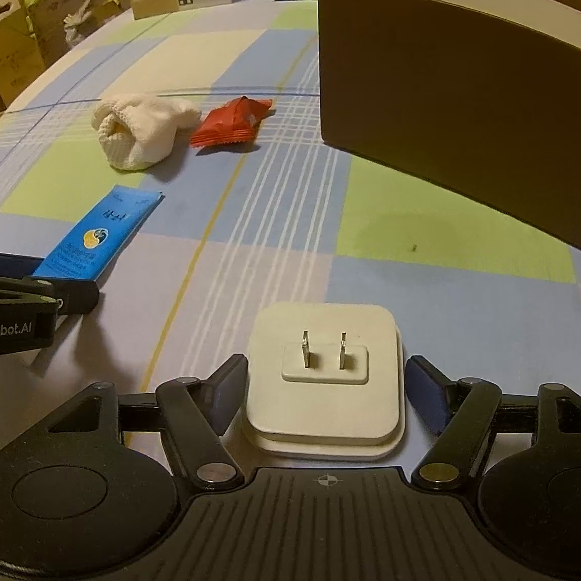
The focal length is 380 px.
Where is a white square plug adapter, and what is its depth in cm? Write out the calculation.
Location: (307, 405)
Edge pixels: (249, 379), (402, 383)
Size in the image = sqrt((402 - 249)**2 + (383 - 379)**2) = 153 px
Real size ~ 5.1 cm
Distance = focal length * real size / size in the image = 380 * 5.1 / 153 = 12.7 cm
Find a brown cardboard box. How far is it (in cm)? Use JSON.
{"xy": [439, 87], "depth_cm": 18.3}
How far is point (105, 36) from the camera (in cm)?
46.1
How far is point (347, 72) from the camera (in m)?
0.21
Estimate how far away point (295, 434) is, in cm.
11.0
